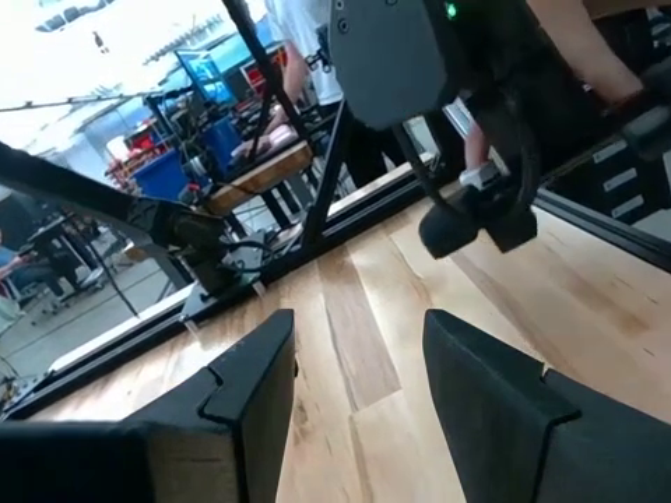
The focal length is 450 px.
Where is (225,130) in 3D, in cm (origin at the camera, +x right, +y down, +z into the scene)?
(-48.9, -53.7, 200.5)

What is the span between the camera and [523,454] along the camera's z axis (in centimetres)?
6.5

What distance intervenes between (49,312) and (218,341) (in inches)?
223.83

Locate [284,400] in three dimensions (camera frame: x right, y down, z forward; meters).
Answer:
(-0.010, 0.028, 0.086)

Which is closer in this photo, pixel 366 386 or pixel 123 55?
pixel 366 386

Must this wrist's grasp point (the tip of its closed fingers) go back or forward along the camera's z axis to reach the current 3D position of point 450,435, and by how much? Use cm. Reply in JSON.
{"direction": "back", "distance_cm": 2.0}

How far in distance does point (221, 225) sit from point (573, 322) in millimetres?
465

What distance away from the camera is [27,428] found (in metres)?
0.033

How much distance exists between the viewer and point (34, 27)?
13.579 ft

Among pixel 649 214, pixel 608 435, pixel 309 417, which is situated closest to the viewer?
pixel 608 435

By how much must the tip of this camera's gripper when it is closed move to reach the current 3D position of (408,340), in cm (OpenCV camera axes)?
(5.1, 5.2, 25.6)

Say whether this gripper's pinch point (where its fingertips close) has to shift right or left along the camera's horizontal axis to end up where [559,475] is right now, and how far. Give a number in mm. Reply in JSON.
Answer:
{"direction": "right", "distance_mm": 20}

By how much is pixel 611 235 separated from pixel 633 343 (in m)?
0.117

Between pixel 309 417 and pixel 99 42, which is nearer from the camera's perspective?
pixel 309 417

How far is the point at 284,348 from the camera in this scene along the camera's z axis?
0.082m

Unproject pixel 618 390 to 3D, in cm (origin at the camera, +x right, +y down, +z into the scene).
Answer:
(15.0, 7.4, 24.0)

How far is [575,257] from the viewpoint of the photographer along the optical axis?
348 mm

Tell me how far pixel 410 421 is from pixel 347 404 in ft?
0.193

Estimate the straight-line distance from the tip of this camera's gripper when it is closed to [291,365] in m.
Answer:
0.026

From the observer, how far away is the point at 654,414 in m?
0.220

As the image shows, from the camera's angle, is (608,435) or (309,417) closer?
(608,435)

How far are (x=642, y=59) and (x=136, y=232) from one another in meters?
0.667

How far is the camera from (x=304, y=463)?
12.17 inches

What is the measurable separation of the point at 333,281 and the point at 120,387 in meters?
0.313

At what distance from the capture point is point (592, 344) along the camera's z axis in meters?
0.273

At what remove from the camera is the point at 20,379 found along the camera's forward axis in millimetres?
3674

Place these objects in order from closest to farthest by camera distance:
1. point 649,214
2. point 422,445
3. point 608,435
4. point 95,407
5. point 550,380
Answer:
point 608,435, point 550,380, point 422,445, point 95,407, point 649,214
